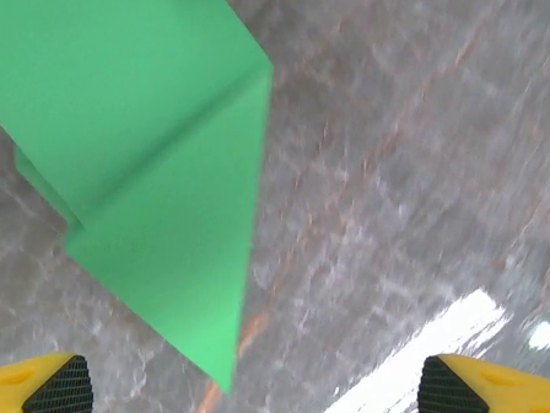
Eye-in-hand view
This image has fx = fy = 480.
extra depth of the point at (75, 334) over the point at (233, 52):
4 centimeters
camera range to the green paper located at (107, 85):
16 centimeters
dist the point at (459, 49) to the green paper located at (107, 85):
18 centimeters
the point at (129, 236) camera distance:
16 centimeters
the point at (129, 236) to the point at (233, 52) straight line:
7 centimeters
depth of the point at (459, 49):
25 centimeters
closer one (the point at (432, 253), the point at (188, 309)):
The point at (188, 309)
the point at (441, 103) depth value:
24 centimeters
